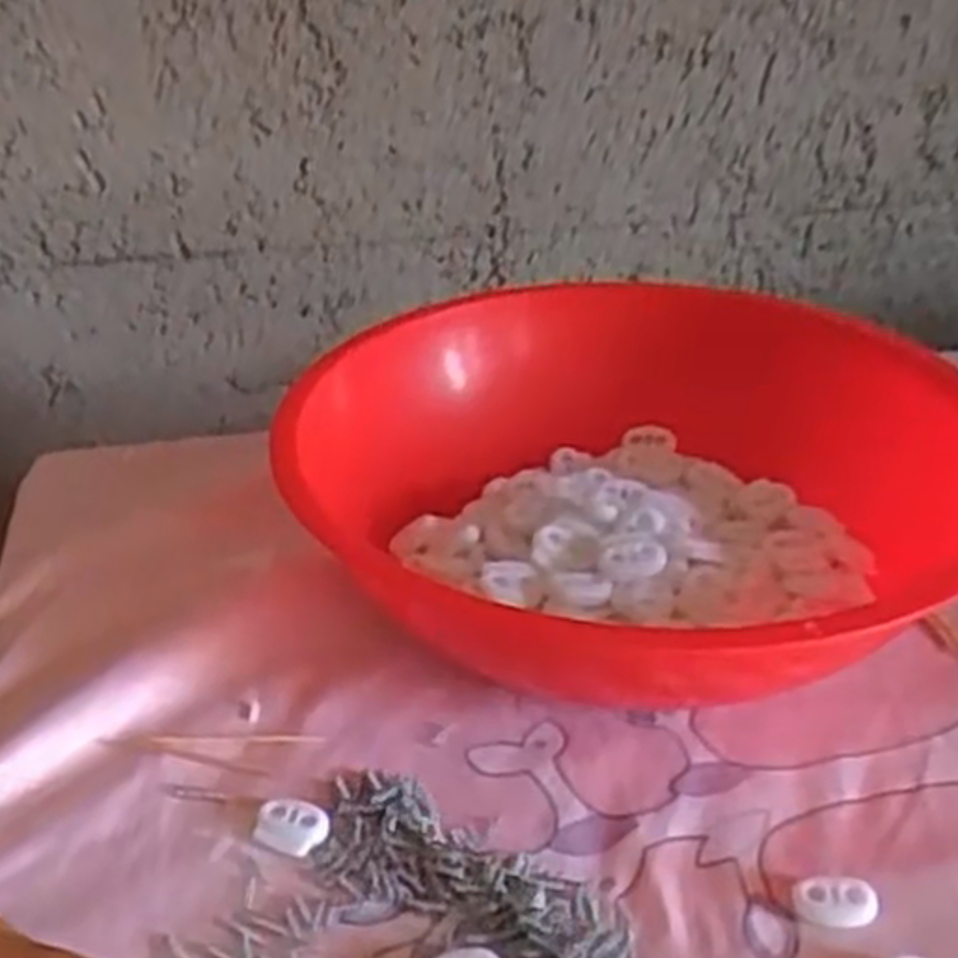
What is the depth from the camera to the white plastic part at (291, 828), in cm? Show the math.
Edge pixels: (252, 828), (330, 828)
Actual span across the view: about 2.4 cm
Apparent span = 330 - 252 = 78 px
Focal length: about 1290 px
Depth = focal length * actual span / apparent span = 1290 * 2.4 / 78 = 39.7 cm
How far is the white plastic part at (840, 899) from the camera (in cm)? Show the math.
Edge pixels: (791, 902), (879, 902)
Actual span across the view: about 2.5 cm
Apparent span = 879 - 791 = 88 px
Depth = focal length * actual span / apparent span = 1290 * 2.5 / 88 = 36.6 cm
